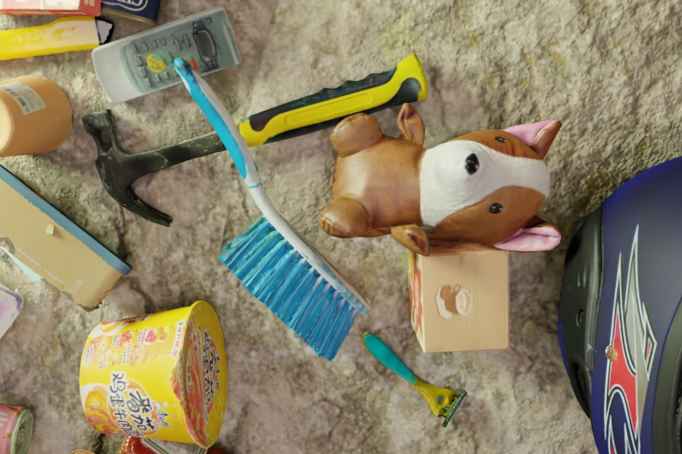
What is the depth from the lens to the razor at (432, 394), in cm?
70.8
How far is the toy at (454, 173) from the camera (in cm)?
60.3
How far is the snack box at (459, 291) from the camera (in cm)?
65.2
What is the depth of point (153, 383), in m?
0.621
